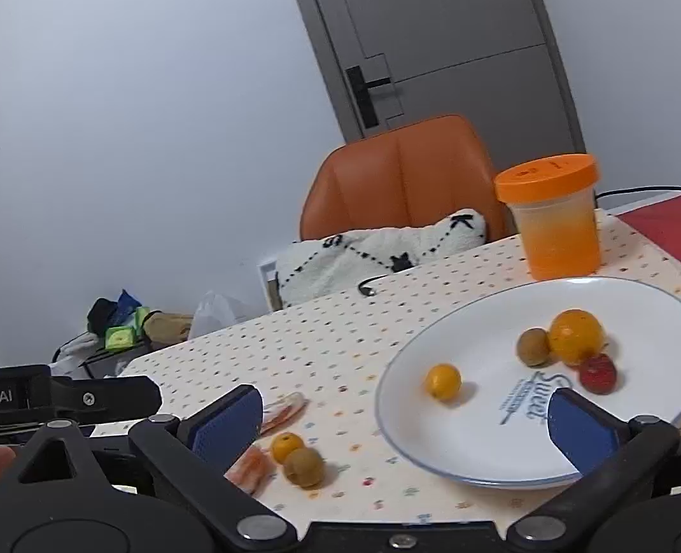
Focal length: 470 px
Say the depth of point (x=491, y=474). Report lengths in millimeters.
roughly 233 mm

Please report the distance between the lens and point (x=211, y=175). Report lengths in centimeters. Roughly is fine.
roughly 181 cm

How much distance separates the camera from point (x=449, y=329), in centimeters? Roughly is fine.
roughly 35 cm

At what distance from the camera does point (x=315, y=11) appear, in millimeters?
roughly 1562 mm

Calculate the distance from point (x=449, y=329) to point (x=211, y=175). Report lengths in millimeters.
roughly 1643 mm

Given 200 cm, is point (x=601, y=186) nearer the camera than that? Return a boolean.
true

